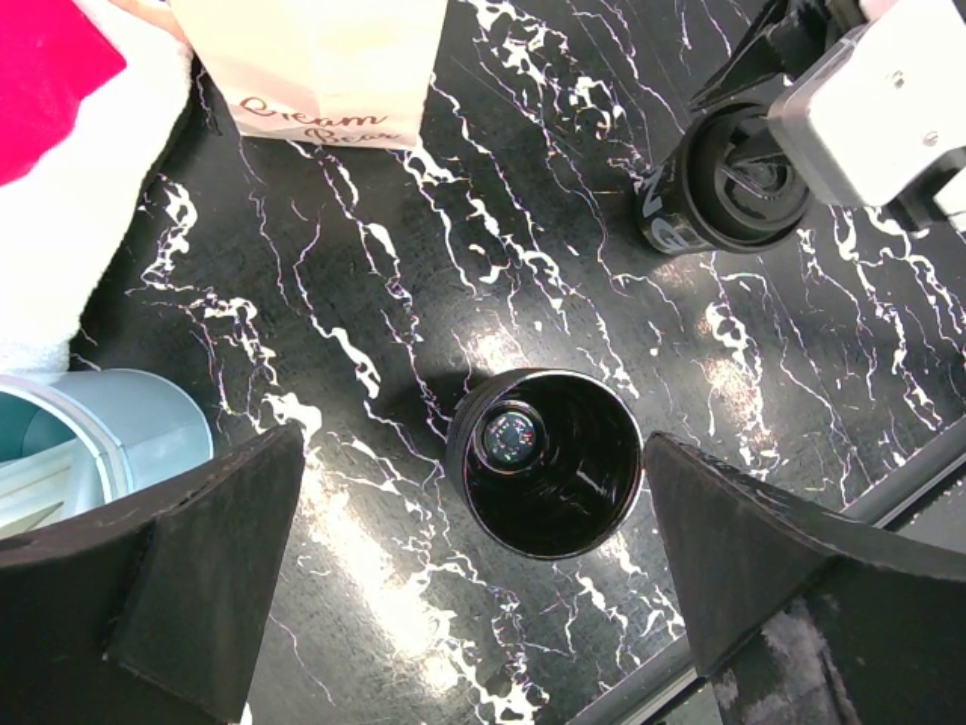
In order to align with the black cup at pixel [545, 444], should the arm translate left or right? Format: JSON
=> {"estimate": "right"}
Robot self-check: advance 0.05m in gripper direction; still short of the black cup at pixel [545, 444]? Format: JSON
=> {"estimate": true}
Please tell me the depth of the bag at pixel [323, 71] as seen from the camera. I need it in m. Format: JSON
=> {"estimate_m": 0.28}
Is the bag at pixel [323, 71] on the left or right of the gripper as seen in the photo? Format: JSON
=> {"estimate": "left"}
